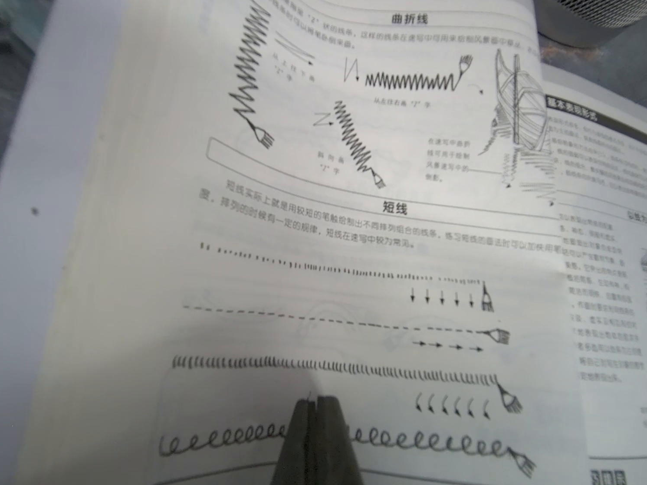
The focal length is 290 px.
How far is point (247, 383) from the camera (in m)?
0.092
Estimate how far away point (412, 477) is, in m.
0.097
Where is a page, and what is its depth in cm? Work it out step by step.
Location: (315, 243)
Edges: (69, 260), (563, 260)
Apparent size = 563 - 69 = 494 px
Actual size ≈ 17.1 cm
Depth = focal length · actual size / apparent size = 290 · 17.1 / 494 = 10.0 cm
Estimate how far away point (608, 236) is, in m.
0.144
